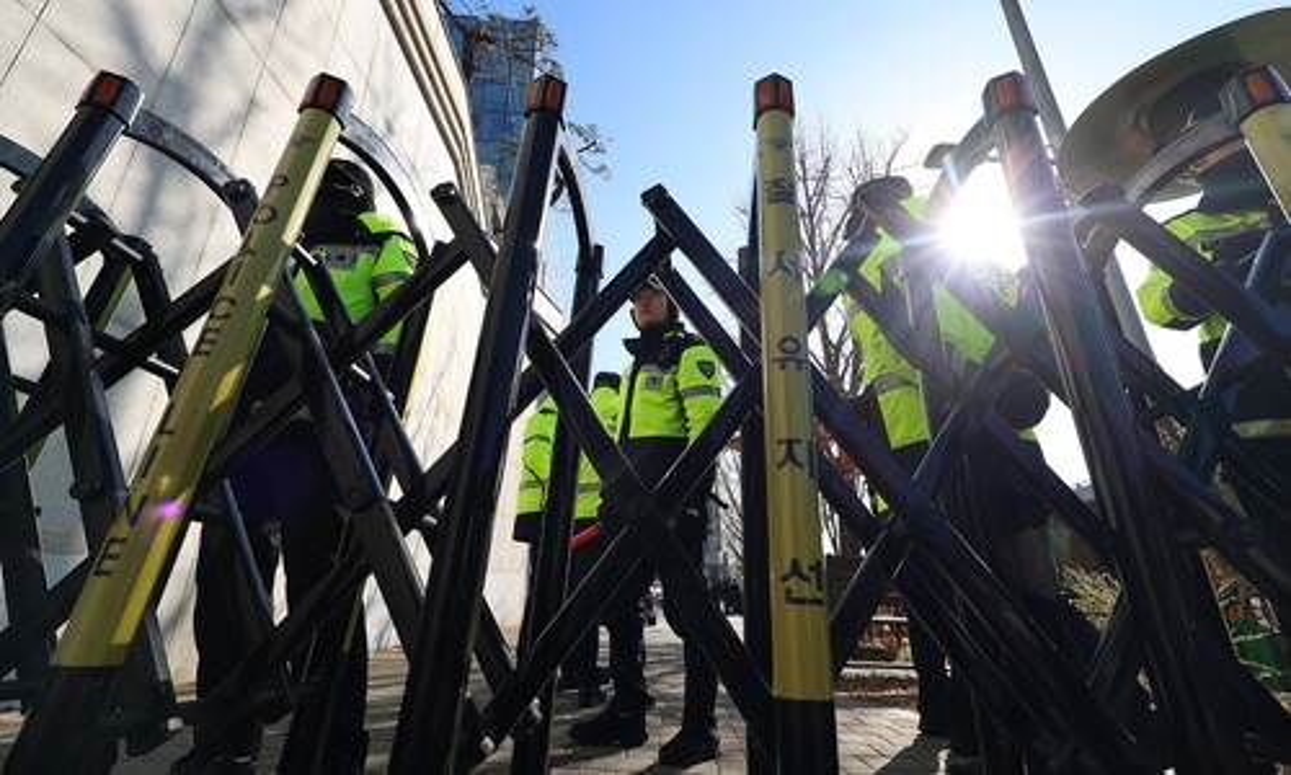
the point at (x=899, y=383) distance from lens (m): 2.79
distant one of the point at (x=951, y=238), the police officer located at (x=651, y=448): police officer located at (x=651, y=448)
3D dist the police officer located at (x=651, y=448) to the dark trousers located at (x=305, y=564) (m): 1.38
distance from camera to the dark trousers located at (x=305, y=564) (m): 2.02
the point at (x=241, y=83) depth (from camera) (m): 4.31
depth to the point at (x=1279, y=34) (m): 1.67
